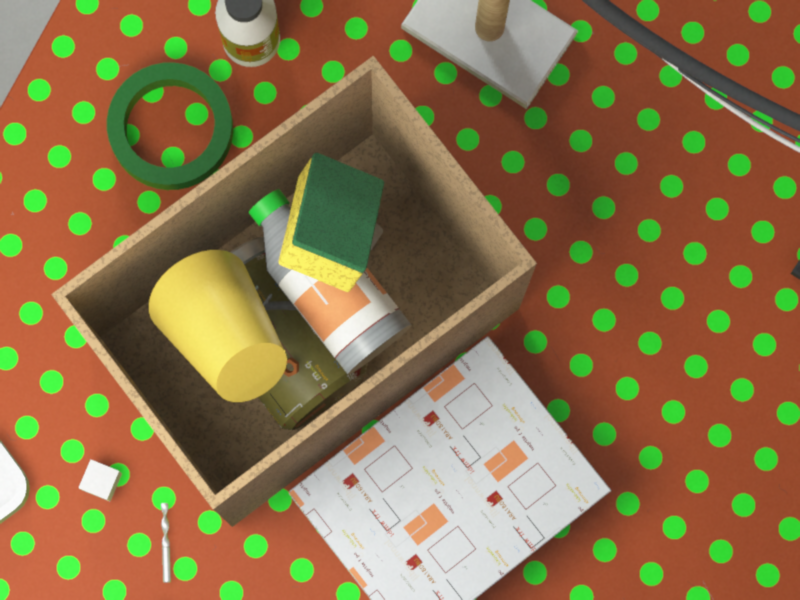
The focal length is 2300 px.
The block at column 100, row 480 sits 1.88 metres from the camera.
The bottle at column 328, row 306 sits 1.75 metres from the camera.
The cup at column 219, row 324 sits 1.71 metres from the camera.
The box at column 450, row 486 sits 1.84 metres from the camera.
